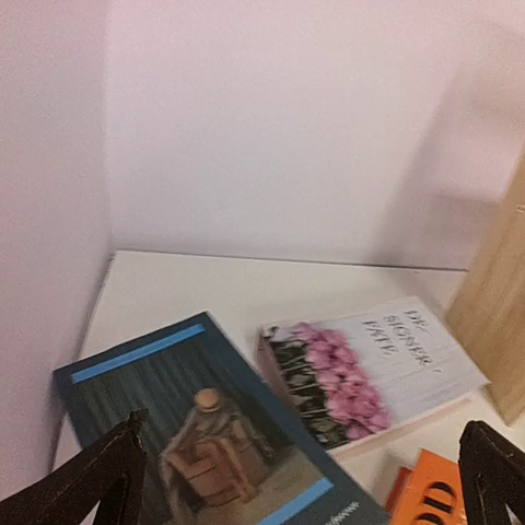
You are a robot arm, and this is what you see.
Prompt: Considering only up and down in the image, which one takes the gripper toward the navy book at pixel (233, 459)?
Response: down

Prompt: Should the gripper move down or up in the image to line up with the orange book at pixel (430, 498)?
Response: down

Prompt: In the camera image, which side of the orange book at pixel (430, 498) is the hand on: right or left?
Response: left

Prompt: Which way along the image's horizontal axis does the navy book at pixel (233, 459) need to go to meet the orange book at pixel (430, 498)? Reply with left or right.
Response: right

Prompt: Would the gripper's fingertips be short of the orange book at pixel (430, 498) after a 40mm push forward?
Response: Yes.

